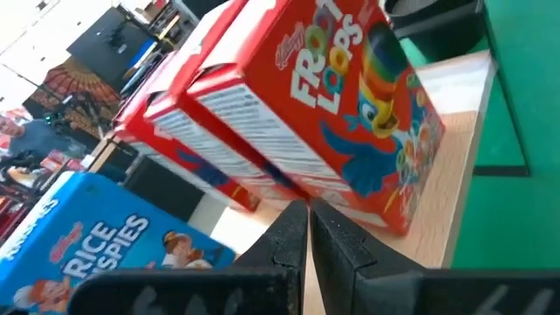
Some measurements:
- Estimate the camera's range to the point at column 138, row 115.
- About 0.18 meters.
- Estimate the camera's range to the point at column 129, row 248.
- About 0.17 meters.
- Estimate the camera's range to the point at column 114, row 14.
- About 2.66 meters.
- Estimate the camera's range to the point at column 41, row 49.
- About 2.87 meters.
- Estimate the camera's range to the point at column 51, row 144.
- About 2.48 meters.
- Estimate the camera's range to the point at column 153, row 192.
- About 2.27 meters.
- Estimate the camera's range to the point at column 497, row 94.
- Close to 0.32 meters.
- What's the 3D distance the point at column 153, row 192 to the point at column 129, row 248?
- 2.31 meters
